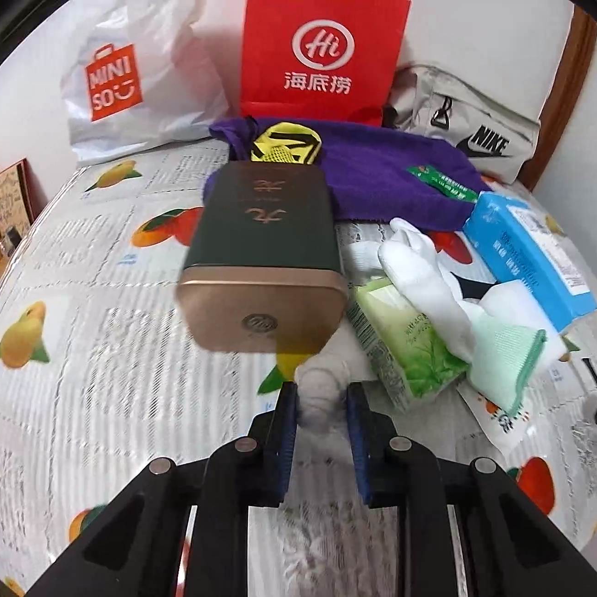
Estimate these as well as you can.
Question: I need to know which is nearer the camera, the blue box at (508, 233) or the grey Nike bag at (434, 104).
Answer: blue box

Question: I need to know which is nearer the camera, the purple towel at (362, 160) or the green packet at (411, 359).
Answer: green packet

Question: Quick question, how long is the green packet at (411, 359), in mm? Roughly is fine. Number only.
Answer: 73

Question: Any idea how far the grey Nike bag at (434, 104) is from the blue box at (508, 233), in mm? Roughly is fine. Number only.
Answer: 309

